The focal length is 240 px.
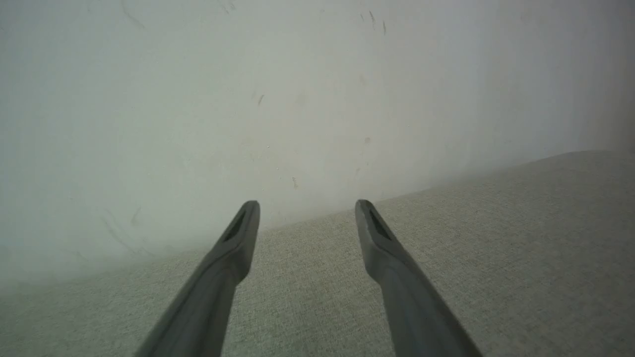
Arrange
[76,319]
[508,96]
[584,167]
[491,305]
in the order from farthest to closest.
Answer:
[508,96], [584,167], [76,319], [491,305]

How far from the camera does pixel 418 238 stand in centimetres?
23.1

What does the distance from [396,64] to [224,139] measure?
27.1cm

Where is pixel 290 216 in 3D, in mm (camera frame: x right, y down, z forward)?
(-43, 74, 415)

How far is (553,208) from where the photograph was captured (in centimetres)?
23.8

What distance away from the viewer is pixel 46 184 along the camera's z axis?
0.940 ft

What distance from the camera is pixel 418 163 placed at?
453 mm

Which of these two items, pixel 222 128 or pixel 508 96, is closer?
pixel 222 128

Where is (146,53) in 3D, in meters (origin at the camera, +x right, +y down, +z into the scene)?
(-0.191, -0.135, 0.266)

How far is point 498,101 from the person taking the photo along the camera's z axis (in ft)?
1.48

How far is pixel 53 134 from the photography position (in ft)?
0.88

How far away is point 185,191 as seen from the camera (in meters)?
0.34

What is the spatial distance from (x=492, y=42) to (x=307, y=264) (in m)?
0.46

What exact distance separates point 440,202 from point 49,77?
0.46 m

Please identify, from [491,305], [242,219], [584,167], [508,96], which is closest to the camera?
[242,219]

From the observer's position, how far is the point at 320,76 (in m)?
0.34

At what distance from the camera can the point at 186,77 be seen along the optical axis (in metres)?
0.29

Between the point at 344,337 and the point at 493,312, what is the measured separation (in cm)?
9.4

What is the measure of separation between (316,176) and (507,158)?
17.14 inches

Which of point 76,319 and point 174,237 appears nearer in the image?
point 76,319

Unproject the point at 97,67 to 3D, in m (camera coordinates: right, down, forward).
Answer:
(-0.241, -0.117, 0.257)

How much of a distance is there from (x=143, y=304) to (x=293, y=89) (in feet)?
0.94
